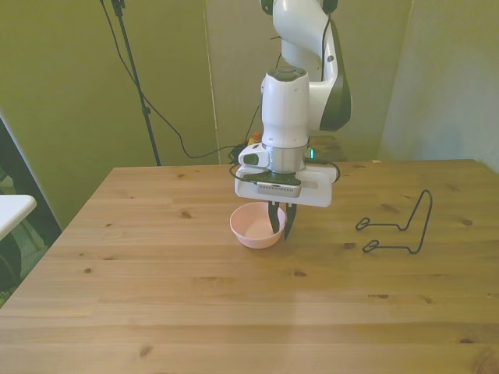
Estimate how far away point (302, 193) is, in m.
0.607
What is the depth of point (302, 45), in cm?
70.3
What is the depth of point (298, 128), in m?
0.545
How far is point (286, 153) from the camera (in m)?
0.557
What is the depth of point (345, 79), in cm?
61.1
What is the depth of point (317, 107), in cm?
59.4
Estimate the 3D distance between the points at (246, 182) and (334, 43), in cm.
34.0
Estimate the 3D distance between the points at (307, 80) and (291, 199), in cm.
22.5
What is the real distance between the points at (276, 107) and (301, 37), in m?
0.256
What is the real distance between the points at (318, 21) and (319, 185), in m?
0.349
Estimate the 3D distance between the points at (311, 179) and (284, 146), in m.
0.086
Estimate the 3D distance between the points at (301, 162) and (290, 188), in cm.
6.2
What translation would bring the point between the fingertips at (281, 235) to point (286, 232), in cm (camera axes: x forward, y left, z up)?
-2.0, -1.0, 1.0
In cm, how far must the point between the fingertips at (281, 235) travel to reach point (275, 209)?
7.3
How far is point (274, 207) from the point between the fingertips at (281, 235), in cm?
7.6
